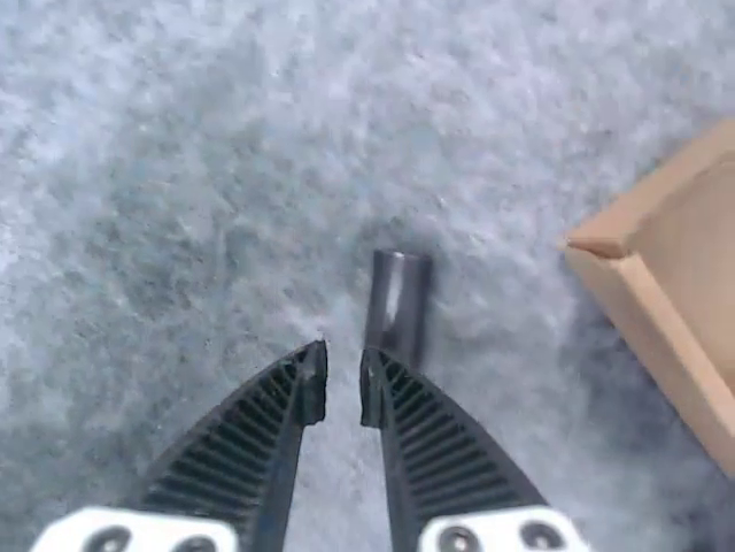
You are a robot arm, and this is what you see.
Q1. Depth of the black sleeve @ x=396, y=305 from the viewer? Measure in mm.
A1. ~162 mm.

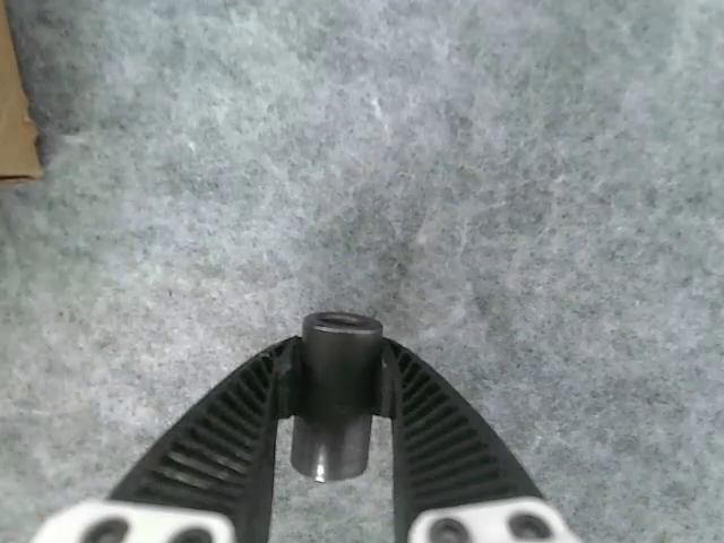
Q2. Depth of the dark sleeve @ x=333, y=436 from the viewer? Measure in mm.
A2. ~116 mm.

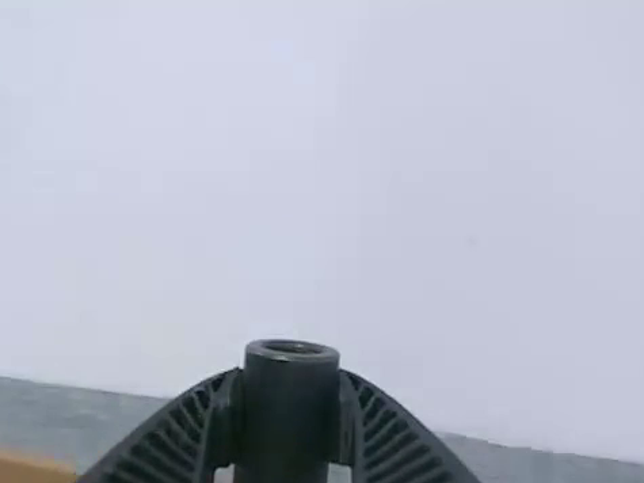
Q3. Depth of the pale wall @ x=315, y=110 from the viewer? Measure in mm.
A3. ~339 mm.

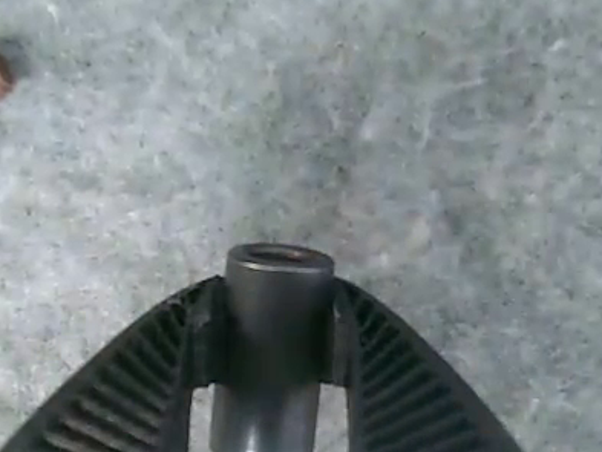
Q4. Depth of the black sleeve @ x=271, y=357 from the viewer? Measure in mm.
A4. ~117 mm.

